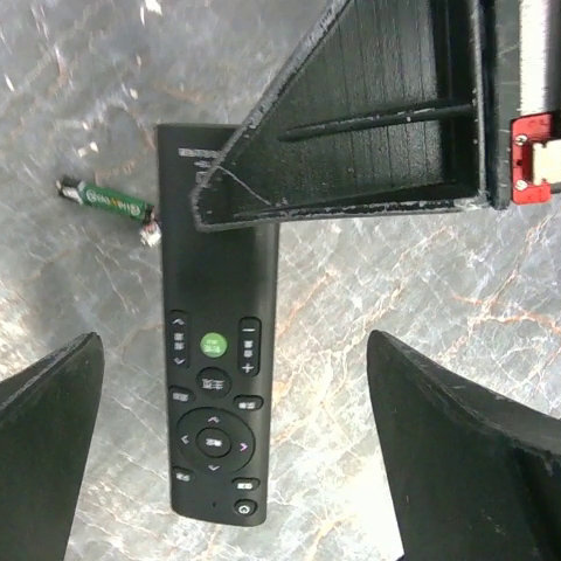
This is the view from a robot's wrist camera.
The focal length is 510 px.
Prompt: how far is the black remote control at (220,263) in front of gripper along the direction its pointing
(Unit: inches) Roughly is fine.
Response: 1 inch

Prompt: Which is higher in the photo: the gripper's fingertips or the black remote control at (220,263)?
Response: the black remote control at (220,263)

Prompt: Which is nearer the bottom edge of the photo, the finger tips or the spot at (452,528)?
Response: the spot at (452,528)

